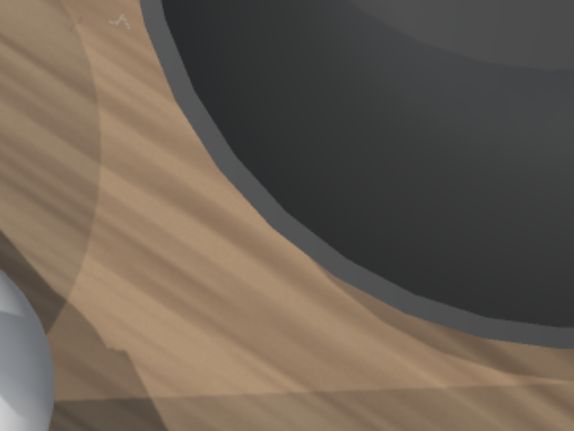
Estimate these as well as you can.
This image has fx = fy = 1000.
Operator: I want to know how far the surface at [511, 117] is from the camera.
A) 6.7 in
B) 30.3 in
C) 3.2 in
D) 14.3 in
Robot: A)
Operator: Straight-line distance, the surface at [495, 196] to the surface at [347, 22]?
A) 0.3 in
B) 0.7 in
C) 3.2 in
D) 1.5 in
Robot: D)
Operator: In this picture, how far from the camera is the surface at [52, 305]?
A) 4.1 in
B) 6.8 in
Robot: B)
